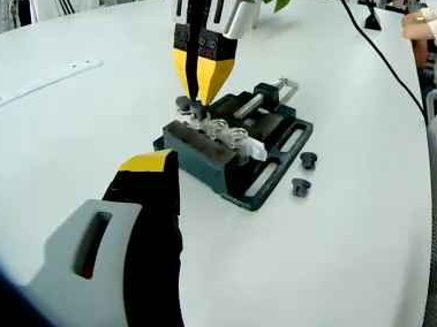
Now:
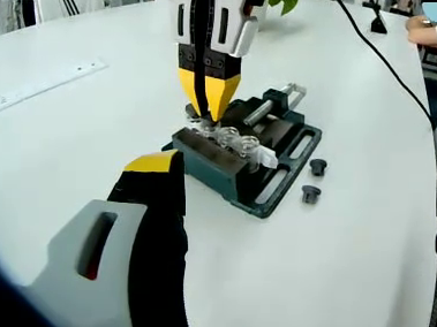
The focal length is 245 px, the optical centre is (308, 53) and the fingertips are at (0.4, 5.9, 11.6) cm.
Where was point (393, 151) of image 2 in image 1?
[386, 145]
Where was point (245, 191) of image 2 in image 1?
[234, 183]
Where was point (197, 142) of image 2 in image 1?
[188, 135]
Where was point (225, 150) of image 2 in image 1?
[214, 142]
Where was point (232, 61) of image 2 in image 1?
[225, 42]
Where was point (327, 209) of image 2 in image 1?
[319, 203]
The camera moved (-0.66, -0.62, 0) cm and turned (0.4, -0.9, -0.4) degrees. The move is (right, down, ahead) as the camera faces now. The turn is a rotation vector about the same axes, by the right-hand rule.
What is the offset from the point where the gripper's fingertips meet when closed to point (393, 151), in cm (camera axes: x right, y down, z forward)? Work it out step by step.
In image 1: (386, 145)
Lens distortion: too large to triangulate
Depth by eye ≈ 29.6 cm
Right of the camera ≈ 11.5 cm
Down from the camera ≈ 13.2 cm
Offset = (right, down, depth) - fingertips = (11.5, 13.2, 29.6) - (0.4, 5.9, 11.6) = (11.1, 7.3, 18.0) cm
Between the fingers? no
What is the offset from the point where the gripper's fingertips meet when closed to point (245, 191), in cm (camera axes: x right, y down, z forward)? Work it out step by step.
In image 1: (234, 183)
Lens distortion: too large to triangulate
Depth by eye ≈ 19.1 cm
Right of the camera ≈ -5.7 cm
Down from the camera ≈ 12.5 cm
Offset = (right, down, depth) - fingertips = (-5.7, 12.5, 19.1) - (0.4, 5.9, 11.6) = (-6.1, 6.6, 7.5) cm
Between the fingers? no
